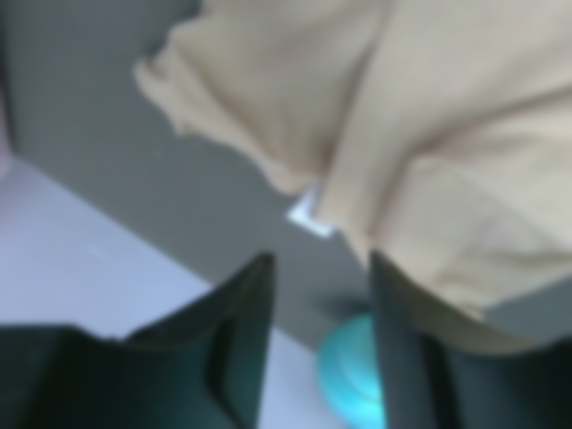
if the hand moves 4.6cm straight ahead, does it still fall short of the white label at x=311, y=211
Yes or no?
yes
